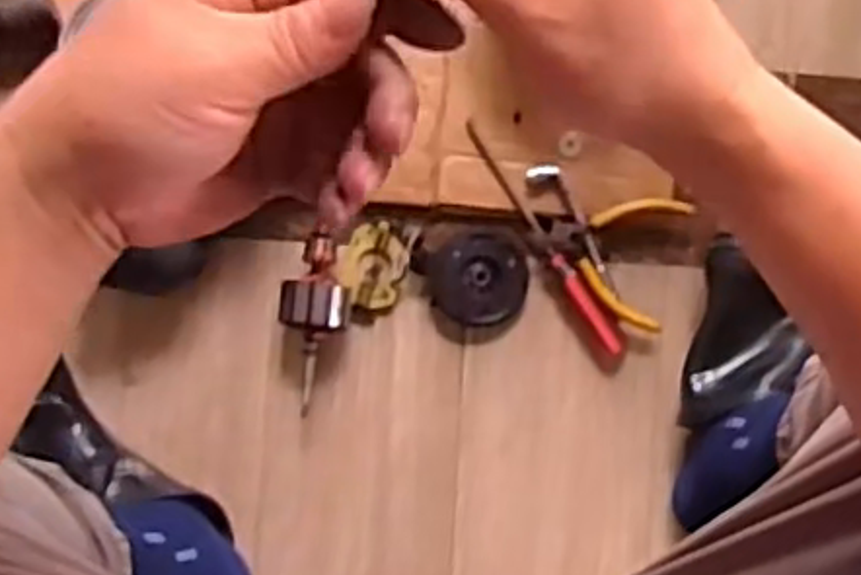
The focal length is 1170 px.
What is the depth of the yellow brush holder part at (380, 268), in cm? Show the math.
Edges: (375, 217), (375, 318)
Physical size parallel to the image plane ≈ 7.3 cm
Size in pixels = 318 − 217 = 101 px
Depth = focal length × physical size / size in pixels = 1170 × 7.3 / 101 = 84.6 cm
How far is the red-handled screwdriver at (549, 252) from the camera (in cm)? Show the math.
Edges: (470, 120), (614, 366)
Physical size parallel to the image plane ≈ 20.4 cm
Size in pixels = √((614 − 470)² + (366 − 120)²) = 285 px
Depth = focal length × physical size / size in pixels = 1170 × 20.4 / 285 = 83.7 cm
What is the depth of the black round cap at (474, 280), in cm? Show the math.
Edges: (419, 269), (529, 269)
Physical size parallel to the image plane ≈ 8.0 cm
Size in pixels = 529 − 419 = 110 px
Depth = focal length × physical size / size in pixels = 1170 × 8.0 / 110 = 85.1 cm
